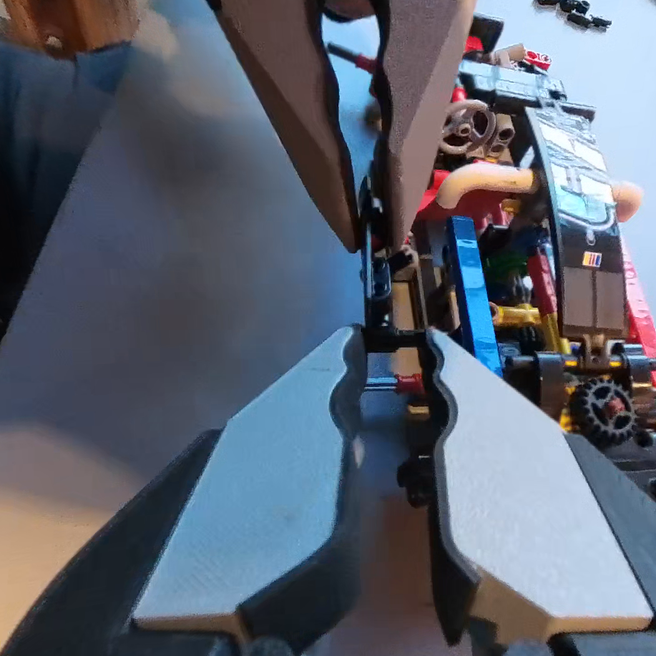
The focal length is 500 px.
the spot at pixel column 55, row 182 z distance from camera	13.7 inches
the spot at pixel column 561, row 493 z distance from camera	3.0 inches
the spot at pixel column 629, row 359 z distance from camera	5.7 inches
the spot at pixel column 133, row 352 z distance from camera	7.3 inches
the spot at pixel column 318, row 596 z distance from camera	2.6 inches
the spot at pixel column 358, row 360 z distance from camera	4.8 inches
